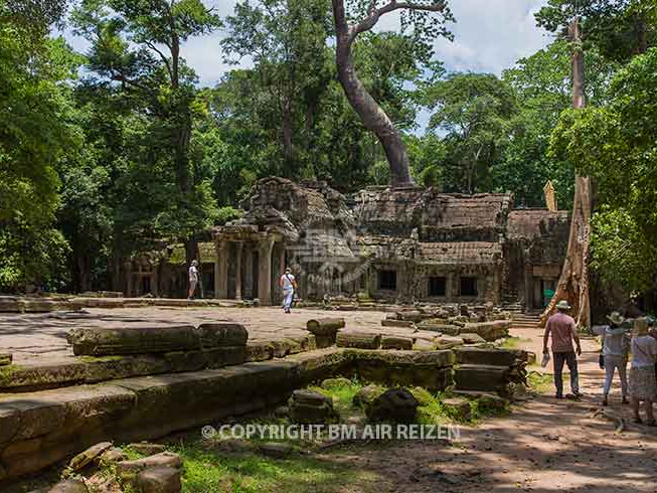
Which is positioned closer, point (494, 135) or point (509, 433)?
point (509, 433)

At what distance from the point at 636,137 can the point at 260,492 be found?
28.3 ft

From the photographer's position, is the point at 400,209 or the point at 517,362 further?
the point at 400,209

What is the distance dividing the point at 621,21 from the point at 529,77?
1159 inches

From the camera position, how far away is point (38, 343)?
23.9 feet

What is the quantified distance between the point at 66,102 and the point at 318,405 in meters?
27.3

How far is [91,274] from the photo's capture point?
3667cm

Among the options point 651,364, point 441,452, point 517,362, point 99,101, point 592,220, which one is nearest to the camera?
point 441,452

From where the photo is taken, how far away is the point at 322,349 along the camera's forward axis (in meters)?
9.71

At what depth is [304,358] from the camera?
28.2ft

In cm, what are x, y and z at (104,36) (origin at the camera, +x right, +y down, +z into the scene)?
(-1117, -1045, 3339)

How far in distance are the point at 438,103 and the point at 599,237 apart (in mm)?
33108

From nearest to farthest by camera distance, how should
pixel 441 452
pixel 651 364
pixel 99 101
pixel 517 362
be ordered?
pixel 441 452
pixel 651 364
pixel 517 362
pixel 99 101

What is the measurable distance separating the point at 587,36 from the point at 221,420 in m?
20.4

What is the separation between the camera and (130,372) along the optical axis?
6179mm

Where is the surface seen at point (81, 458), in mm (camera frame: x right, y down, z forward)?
(-1799, 1546, 4894)

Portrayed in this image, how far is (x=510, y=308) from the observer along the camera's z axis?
30.8 m

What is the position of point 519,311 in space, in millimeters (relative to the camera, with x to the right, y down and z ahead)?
(8754, 2971, 30623)

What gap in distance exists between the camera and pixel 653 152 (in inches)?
393

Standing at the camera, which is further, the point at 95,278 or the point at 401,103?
the point at 401,103

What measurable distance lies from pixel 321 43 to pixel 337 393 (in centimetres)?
3729

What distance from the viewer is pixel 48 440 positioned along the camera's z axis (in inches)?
188

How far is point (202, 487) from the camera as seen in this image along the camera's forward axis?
16.3 ft
